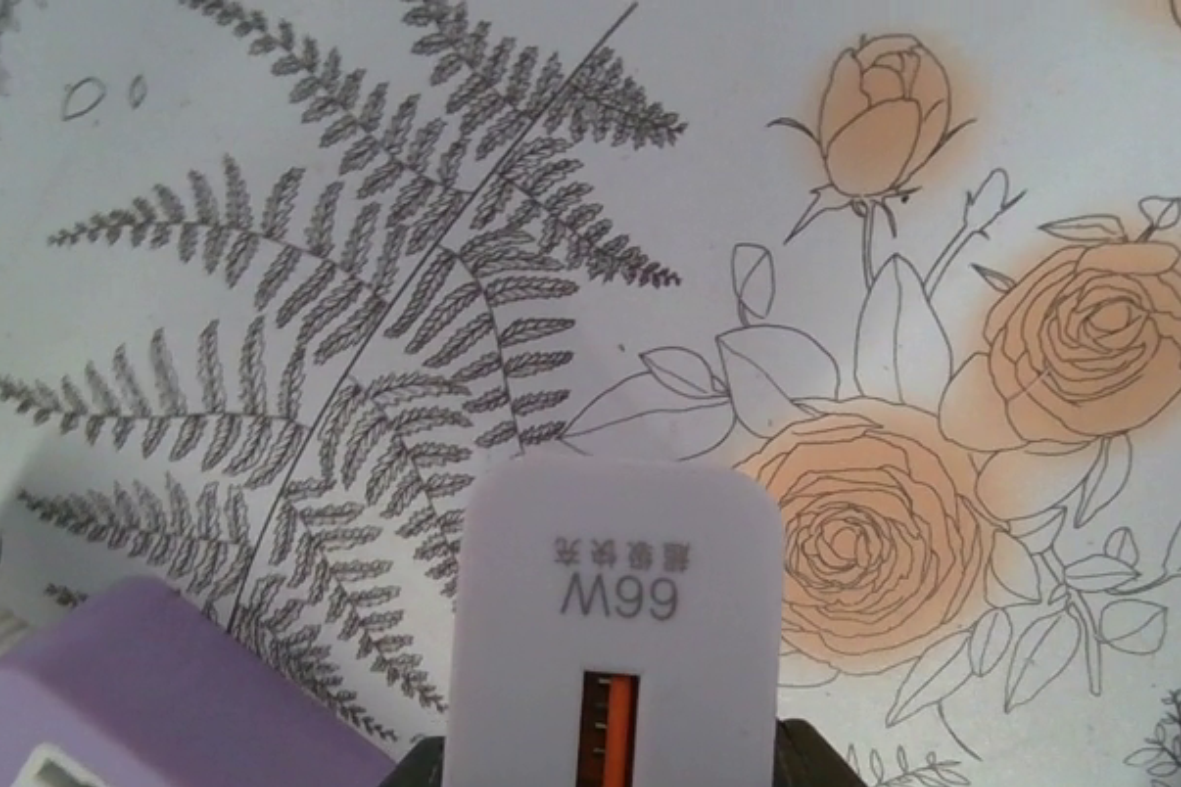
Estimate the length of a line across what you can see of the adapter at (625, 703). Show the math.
Real size ≈ 3.1 cm
Edges: (451, 695), (774, 711)
Size in the image = sqrt((774 - 451)^2 + (711 - 695)^2) = 323 px
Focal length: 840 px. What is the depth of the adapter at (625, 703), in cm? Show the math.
Distance = focal length * real size / size in the image = 840 * 3.1 / 323 = 8.1 cm
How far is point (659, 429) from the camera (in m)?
0.12
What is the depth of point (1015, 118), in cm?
10.3
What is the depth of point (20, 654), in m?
0.12
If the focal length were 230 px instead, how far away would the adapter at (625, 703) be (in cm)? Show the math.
Distance = focal length * real size / size in the image = 230 * 3.1 / 323 = 2.2 cm
